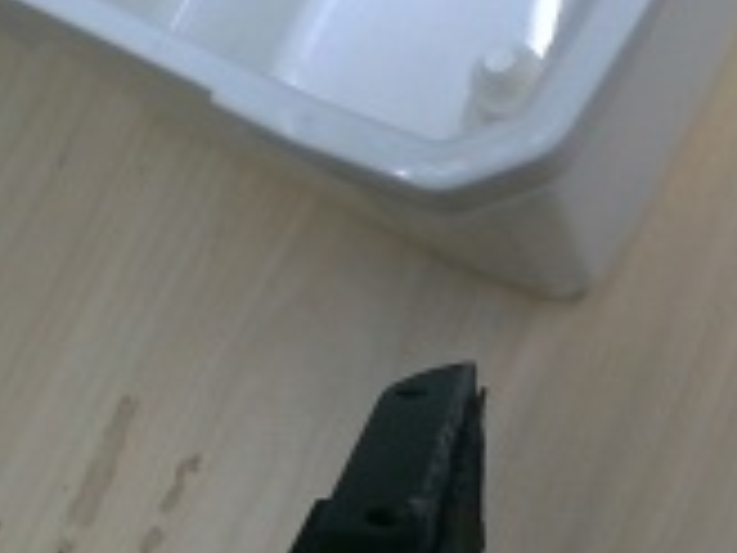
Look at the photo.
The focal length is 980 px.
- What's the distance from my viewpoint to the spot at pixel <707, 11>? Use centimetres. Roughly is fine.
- I'd estimate 23 cm.
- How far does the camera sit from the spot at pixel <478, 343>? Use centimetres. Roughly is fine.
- It's about 27 cm away.
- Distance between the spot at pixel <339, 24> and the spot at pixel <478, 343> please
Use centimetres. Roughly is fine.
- roughly 11 cm
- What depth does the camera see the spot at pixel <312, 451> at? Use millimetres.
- It's roughly 278 mm from the lens.
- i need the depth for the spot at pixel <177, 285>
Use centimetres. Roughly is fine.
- Looks like 30 cm.
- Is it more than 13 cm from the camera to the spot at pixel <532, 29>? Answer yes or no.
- yes
